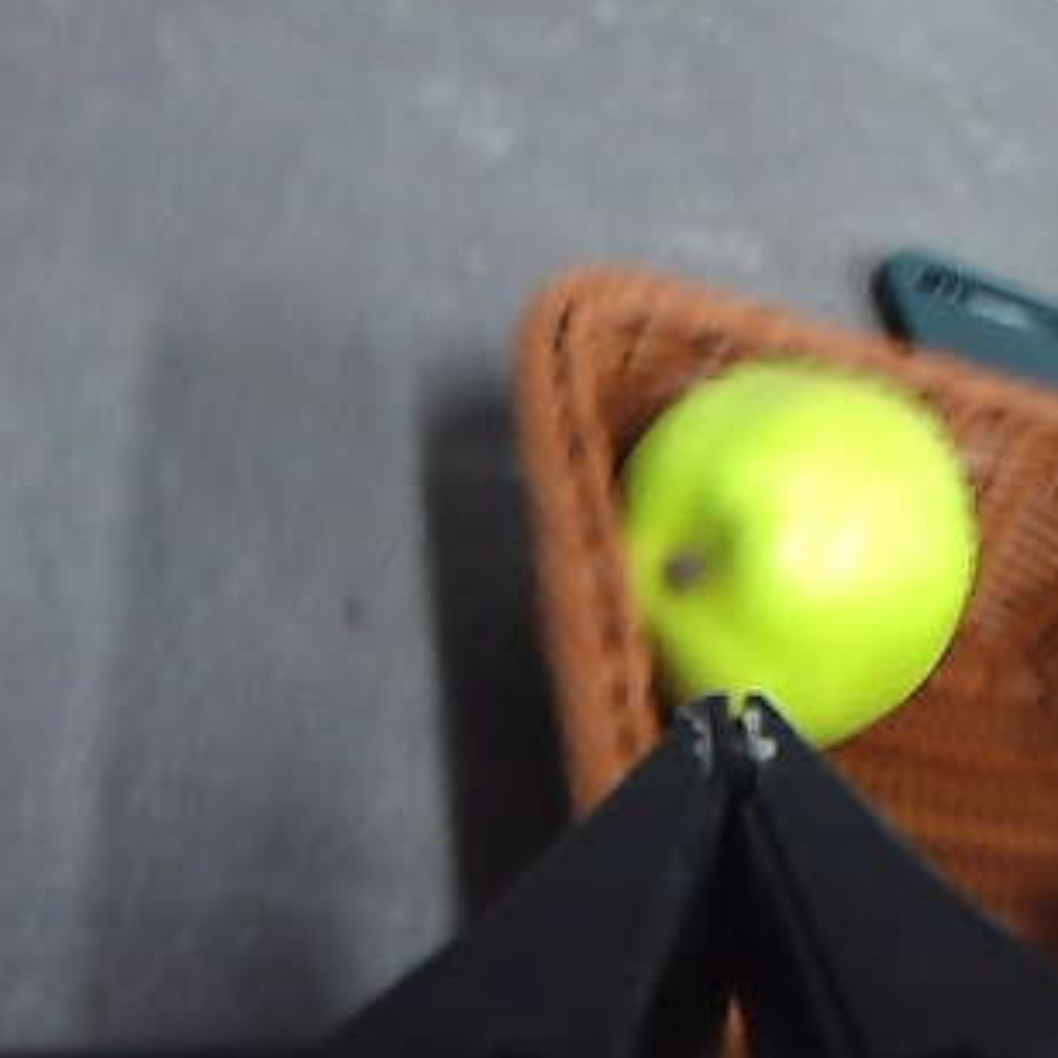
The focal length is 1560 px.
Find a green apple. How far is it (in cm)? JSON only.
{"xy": [794, 497], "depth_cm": 27.7}
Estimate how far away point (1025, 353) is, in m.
0.536
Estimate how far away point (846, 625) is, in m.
0.278
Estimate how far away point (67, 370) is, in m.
0.325
